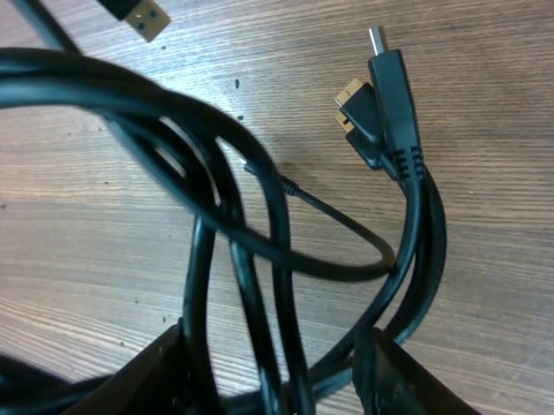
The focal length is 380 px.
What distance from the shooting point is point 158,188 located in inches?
12.51

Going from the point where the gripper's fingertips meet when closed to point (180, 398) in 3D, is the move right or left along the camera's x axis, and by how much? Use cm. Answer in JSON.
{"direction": "left", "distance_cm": 2.2}

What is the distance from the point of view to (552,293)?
21.4 cm

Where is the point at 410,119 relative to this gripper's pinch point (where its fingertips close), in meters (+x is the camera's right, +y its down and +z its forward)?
(0.040, -0.061, 0.016)

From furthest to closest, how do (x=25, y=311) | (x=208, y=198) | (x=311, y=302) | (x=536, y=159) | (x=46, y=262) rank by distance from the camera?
1. (x=25, y=311)
2. (x=46, y=262)
3. (x=311, y=302)
4. (x=536, y=159)
5. (x=208, y=198)

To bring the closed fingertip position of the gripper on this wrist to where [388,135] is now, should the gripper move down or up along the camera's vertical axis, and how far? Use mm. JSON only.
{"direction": "up", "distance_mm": 57}

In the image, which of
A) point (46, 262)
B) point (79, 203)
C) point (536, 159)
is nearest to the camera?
point (536, 159)

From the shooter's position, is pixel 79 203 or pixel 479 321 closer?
pixel 479 321

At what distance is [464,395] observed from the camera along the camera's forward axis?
24.3cm

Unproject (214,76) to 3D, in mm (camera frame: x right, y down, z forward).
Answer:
(-47, -98, 279)

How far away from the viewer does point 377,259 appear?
0.250 m

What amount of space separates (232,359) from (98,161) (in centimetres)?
21.3

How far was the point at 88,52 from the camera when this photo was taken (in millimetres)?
324

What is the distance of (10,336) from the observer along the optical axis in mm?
447

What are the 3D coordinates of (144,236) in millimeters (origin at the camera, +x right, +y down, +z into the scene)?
(-118, 26, 333)

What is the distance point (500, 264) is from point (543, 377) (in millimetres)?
73

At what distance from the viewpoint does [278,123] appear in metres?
0.264

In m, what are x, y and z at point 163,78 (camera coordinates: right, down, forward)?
(-0.091, -0.103, 0.297)

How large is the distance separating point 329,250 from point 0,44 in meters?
0.383

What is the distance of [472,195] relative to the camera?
0.729 ft

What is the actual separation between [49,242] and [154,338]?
156 millimetres

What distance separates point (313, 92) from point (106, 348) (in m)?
0.324

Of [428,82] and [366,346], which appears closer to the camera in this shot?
[366,346]

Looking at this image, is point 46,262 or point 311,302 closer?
point 311,302

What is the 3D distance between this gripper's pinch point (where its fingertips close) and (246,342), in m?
0.228

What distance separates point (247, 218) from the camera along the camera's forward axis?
11.30 inches

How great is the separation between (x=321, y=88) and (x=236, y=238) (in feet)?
0.606
